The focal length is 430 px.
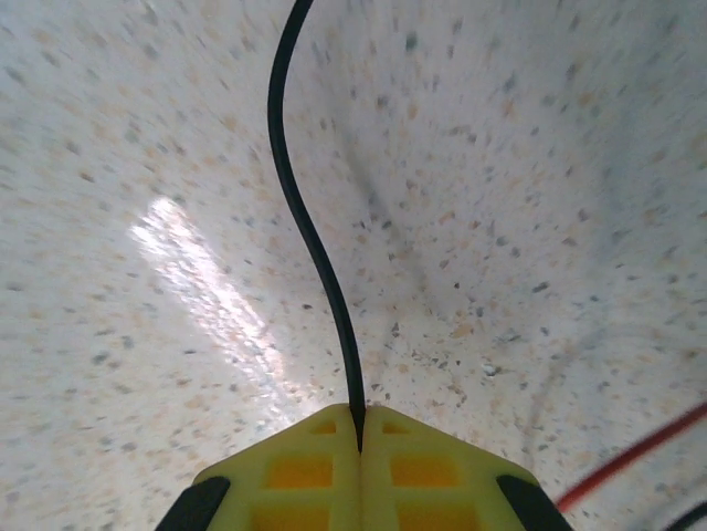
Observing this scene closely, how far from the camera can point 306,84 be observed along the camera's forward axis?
110mm

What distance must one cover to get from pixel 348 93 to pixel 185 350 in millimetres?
84

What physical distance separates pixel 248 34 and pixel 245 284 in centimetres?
6.5

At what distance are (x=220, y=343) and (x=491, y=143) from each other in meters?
0.092

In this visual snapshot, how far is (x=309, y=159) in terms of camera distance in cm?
11.4

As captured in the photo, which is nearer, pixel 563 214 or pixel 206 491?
pixel 206 491

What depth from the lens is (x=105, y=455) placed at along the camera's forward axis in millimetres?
132

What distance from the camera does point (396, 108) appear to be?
11.1cm

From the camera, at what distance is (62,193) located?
118mm

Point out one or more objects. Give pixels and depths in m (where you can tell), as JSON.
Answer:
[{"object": "thin red cable", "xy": [630, 456]}, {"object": "speckled white tabletop", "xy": [497, 166], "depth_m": 0.112}]

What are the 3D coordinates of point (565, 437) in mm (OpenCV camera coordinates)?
(61, 49, 125)

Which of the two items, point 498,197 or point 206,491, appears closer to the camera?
point 206,491

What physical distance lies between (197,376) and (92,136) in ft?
0.236

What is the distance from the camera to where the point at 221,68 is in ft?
0.362

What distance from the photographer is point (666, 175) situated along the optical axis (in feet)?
0.365

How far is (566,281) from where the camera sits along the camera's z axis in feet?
0.383

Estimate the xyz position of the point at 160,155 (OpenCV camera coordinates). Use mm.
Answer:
(-52, -31, 115)

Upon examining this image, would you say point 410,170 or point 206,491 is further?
point 410,170
